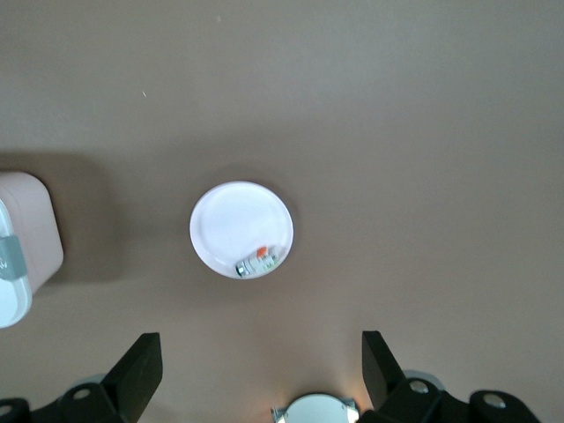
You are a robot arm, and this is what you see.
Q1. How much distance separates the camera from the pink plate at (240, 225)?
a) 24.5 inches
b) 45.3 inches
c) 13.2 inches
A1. a) 24.5 inches

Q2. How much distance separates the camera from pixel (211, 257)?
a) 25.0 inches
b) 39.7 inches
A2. a) 25.0 inches

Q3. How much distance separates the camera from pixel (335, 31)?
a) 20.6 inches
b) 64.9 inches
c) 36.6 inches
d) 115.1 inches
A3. a) 20.6 inches

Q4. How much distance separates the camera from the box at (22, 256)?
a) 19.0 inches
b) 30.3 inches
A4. a) 19.0 inches

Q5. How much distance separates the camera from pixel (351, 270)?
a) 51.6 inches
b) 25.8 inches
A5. b) 25.8 inches

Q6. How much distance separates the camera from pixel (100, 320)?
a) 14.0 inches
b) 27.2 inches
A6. b) 27.2 inches

